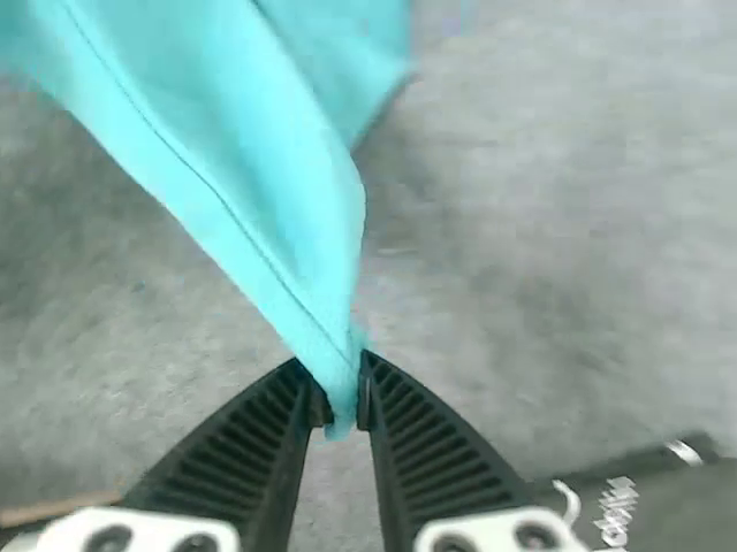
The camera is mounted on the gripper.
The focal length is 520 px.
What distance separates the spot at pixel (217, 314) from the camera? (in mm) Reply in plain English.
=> Roughly 265 millimeters.
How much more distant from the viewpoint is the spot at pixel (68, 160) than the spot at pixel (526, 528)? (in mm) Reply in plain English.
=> That's about 166 millimeters.
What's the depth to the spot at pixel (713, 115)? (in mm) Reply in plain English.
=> It's roughly 294 millimeters from the lens.
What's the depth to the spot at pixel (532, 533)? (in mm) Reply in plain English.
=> 76 millimeters or so.
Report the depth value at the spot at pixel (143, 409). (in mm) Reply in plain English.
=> It's 267 millimeters away.
